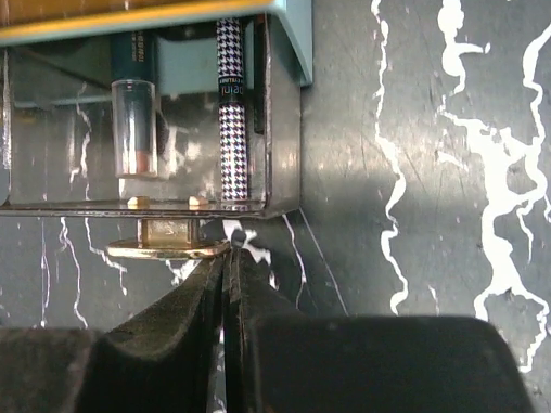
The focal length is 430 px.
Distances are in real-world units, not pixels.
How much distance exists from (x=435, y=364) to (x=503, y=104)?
0.15m

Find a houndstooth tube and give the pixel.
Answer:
[232,118]

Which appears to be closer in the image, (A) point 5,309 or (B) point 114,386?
(B) point 114,386

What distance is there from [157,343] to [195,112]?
0.416ft

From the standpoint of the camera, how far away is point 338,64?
0.544 feet

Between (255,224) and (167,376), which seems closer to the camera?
(167,376)

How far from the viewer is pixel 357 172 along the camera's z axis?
166mm

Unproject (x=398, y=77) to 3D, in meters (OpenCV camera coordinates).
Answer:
(0.046, -0.048, 0.162)

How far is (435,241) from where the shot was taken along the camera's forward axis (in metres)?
0.16

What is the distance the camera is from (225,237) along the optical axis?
0.578ft

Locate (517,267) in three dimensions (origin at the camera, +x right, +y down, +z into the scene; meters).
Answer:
(0.086, 0.022, 0.156)

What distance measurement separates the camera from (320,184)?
6.63 inches

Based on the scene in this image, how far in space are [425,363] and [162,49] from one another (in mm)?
171

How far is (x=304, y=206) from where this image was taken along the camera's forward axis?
0.17 meters

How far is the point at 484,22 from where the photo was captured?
15.6 centimetres

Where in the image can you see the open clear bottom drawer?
(144, 124)

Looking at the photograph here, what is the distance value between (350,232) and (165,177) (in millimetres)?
80

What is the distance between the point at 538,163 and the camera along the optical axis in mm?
154

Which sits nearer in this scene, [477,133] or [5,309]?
[477,133]
